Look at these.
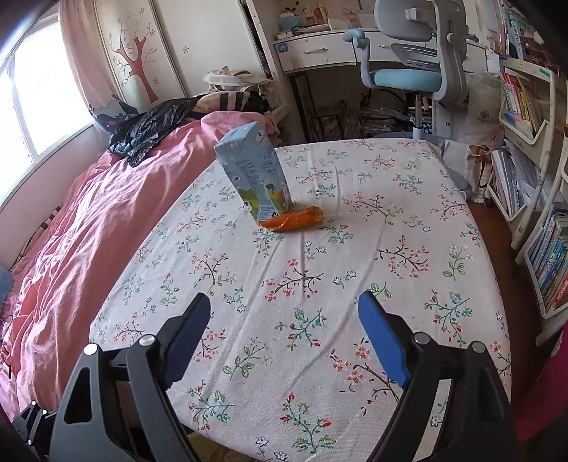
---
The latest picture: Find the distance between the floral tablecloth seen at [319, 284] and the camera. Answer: Approx. 20.0 centimetres.
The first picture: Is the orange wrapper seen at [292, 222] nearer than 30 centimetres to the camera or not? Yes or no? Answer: Yes.
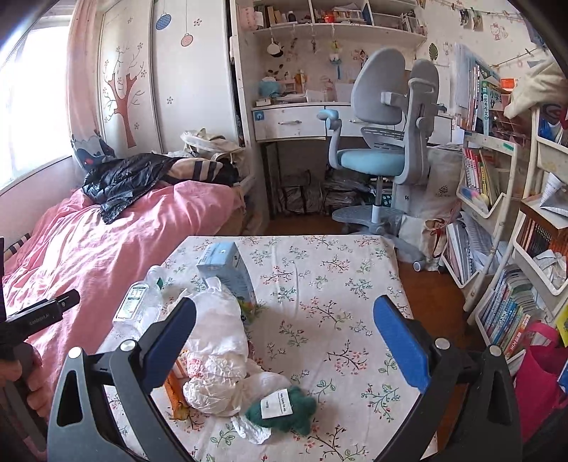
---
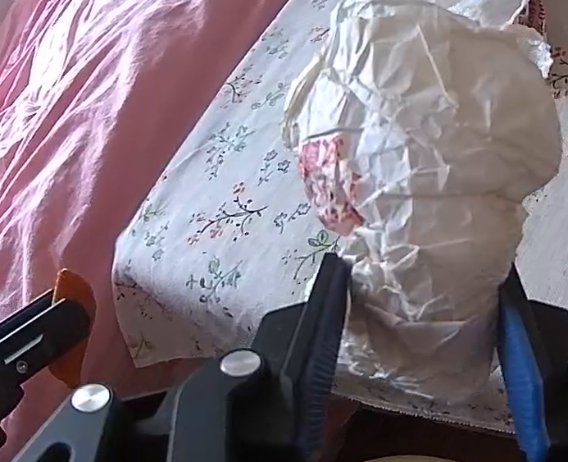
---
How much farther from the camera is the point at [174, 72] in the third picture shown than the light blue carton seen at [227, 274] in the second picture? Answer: 18.8 centimetres.
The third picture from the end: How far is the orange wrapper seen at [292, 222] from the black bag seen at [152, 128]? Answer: Approx. 88.0 centimetres.
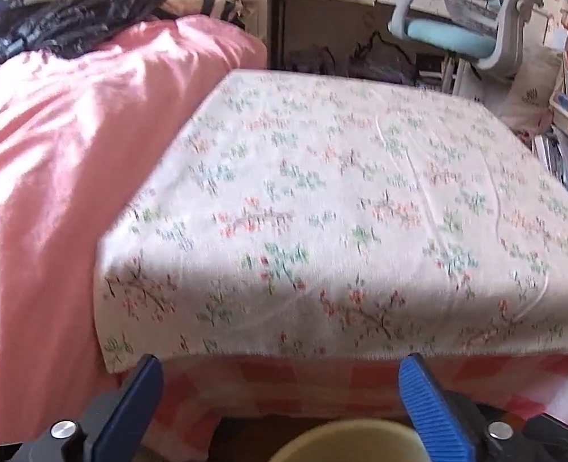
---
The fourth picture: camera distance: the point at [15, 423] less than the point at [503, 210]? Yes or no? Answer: Yes.
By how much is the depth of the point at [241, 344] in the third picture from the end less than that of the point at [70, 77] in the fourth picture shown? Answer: 20.0 centimetres.
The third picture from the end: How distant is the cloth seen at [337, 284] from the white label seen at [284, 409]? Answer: Approx. 23.5 centimetres.
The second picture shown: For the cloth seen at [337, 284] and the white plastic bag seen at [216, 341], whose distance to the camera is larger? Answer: The cloth.
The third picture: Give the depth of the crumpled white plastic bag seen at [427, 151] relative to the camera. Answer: Approx. 9.8 centimetres.
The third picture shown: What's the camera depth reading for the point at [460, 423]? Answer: Approx. 23.6 centimetres.
